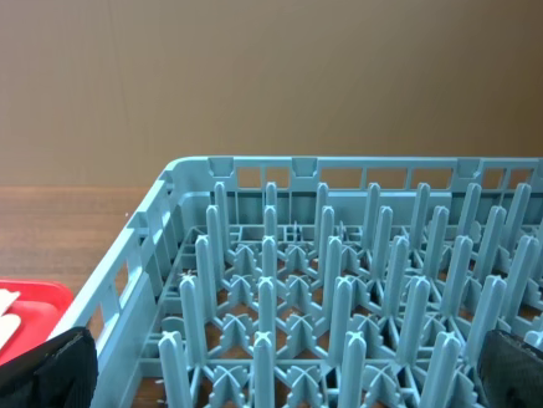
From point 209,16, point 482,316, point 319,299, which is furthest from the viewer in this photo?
point 209,16

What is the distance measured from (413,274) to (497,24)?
0.370 meters

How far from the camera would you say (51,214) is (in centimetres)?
56.1

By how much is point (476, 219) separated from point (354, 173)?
0.163 m

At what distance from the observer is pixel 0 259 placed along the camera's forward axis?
1.522ft

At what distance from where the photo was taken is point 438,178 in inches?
18.45

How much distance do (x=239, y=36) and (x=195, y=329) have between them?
40.4 cm

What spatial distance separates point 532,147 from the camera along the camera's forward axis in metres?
0.599

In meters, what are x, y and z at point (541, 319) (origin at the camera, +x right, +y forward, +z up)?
(0.231, 0.334, -0.099)

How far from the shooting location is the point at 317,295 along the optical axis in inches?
15.23

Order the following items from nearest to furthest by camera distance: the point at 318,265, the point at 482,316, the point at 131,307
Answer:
the point at 482,316 < the point at 131,307 < the point at 318,265

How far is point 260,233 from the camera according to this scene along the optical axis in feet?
1.571

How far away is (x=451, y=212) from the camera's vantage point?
1.556 feet

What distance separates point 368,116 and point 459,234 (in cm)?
23.2

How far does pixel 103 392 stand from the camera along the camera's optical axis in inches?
9.80

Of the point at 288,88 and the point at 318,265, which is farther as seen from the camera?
the point at 288,88

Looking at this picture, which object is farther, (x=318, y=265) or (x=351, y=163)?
(x=351, y=163)

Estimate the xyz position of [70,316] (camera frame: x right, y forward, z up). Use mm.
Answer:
(-113, 231, -63)

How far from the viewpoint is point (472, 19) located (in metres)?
0.523

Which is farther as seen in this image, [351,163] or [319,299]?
[351,163]

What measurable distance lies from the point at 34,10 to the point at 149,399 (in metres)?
0.517

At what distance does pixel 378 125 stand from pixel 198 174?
0.934 feet

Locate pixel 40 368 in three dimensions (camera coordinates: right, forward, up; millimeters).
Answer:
(-43, 76, -31)
